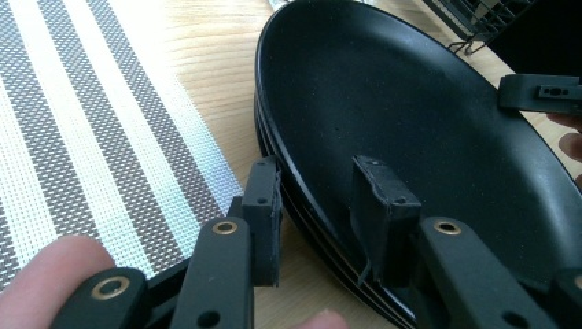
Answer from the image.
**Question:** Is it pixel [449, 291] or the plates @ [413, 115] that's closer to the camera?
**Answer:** Pixel [449, 291].

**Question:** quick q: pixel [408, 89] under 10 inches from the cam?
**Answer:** Yes.

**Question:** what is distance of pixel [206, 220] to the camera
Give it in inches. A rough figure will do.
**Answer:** 5 inches.

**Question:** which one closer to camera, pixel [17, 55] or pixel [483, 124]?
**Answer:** Pixel [17, 55].

